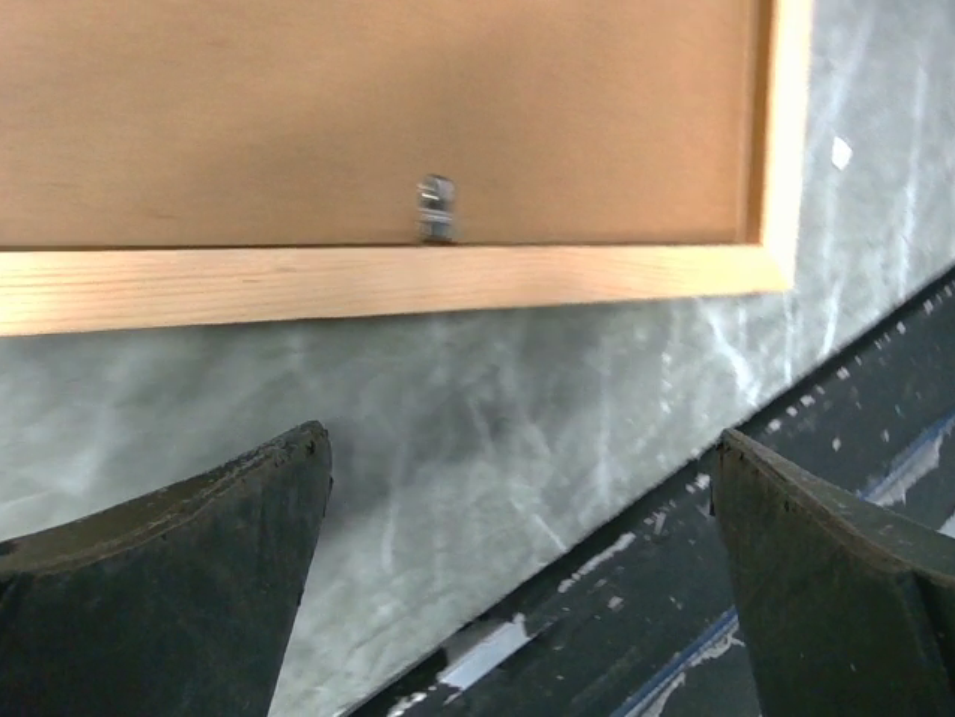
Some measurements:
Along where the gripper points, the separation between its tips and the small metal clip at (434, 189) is 4.9 cm.
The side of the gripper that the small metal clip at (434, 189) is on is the left.
